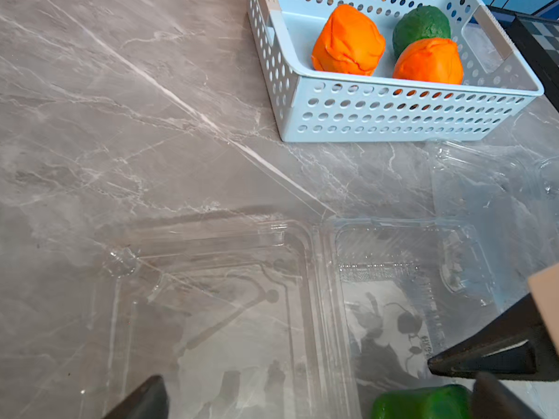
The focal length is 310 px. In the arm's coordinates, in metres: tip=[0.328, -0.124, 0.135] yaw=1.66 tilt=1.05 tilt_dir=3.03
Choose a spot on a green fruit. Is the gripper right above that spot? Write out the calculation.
Green fruit: pixel (423, 24)
Spot straight below the gripper: (259, 405)
Gap right in the image ~ 0.143 m
Gap up in the image ~ 0.369 m
Image right, in the arm's axes = (cos(yaw), sin(yaw)) = (cos(1.66), sin(1.66)) = (-0.089, 0.996)
Image up, in the arm's axes = (-sin(yaw), cos(yaw)) = (-0.996, -0.089)
Move = gap right * image right + gap up * image up = 0.143 * (-0.089, 0.996) + 0.369 * (-0.996, -0.089) = (-0.380, 0.110) m
Target = tip + move = (0.328, -0.124) + (-0.380, 0.110) = (-0.052, -0.014) m
Distance to move = sqrt((-0.380)**2 + 0.110**2) = 0.396 m
Lined up (within 0.02 m)? 0.396 >= 0.02, so no
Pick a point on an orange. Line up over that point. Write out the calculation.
Orange: pixel (349, 49)
Spot straight below the gripper: (259, 405)
Gap right in the image ~ 0.049 m
Gap up in the image ~ 0.289 m
Image right, in the arm's axes = (cos(yaw), sin(yaw)) = (cos(1.66), sin(1.66)) = (-0.089, 0.996)
Image up, in the arm's axes = (-sin(yaw), cos(yaw)) = (-0.996, -0.089)
Move = gap right * image right + gap up * image up = 0.049 * (-0.089, 0.996) + 0.289 * (-0.996, -0.089) = (-0.292, 0.023) m
Target = tip + move = (0.328, -0.124) + (-0.292, 0.023) = (0.036, -0.101) m
Distance to move = sqrt((-0.292)**2 + 0.023**2) = 0.293 m
Lined up before the move (within 0.02 m)? 0.293 >= 0.02, so no
